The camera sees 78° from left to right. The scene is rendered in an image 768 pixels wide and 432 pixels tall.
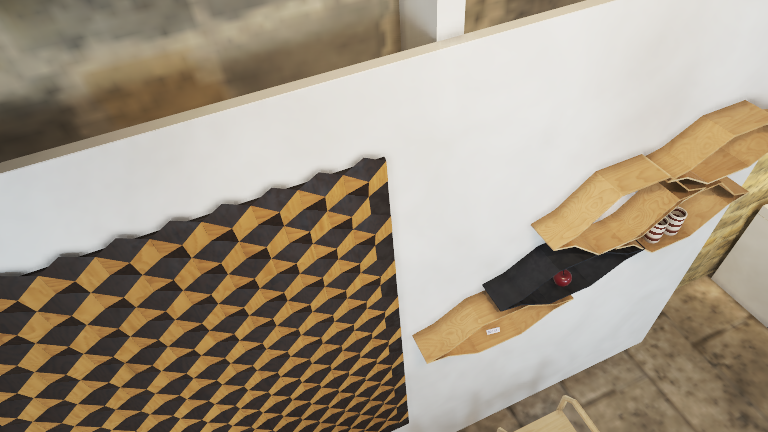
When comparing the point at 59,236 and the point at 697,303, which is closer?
the point at 59,236

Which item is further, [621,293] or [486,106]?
[621,293]

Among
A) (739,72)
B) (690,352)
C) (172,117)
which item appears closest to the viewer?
(172,117)

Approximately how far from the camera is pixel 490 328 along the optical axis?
1975 millimetres

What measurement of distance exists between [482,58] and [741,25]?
0.90 meters

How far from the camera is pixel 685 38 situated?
134.9cm

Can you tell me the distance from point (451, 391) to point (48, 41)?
7.131 feet

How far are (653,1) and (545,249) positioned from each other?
883 millimetres

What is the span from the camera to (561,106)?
133.0 cm

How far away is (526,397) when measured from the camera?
3005mm

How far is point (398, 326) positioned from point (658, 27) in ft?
4.04

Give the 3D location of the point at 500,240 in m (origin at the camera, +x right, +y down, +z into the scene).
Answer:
(0.406, 0.085, 1.664)

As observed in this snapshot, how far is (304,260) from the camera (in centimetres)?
129.2

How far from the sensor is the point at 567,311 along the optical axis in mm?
2337

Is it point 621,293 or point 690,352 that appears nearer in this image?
point 621,293

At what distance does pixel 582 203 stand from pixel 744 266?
8.354ft

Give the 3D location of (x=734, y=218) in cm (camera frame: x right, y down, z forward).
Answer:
(228.0, 1.6, 310.3)

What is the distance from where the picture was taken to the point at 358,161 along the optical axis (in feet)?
3.83

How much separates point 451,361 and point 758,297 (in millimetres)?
2549

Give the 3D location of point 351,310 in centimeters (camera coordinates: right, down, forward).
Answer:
(-10.6, 30.9, 155.8)

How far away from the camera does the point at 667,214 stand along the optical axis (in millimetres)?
1755

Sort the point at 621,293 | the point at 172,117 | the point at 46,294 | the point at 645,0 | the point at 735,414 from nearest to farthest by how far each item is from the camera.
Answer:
the point at 172,117, the point at 46,294, the point at 645,0, the point at 621,293, the point at 735,414

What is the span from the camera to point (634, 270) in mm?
2332
